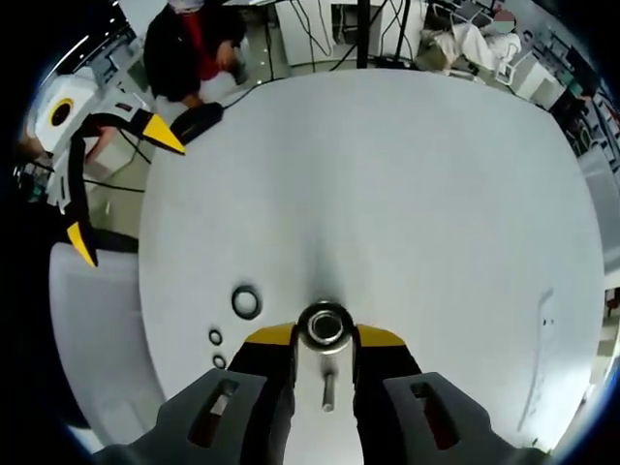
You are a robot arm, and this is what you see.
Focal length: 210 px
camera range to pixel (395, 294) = 180 mm
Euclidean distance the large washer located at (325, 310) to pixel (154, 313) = 236 mm
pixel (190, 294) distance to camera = 197 mm
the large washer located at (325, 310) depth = 127 mm
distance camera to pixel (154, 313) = 195 mm
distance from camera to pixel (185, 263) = 206 mm
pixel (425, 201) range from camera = 199 mm
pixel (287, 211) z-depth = 208 mm
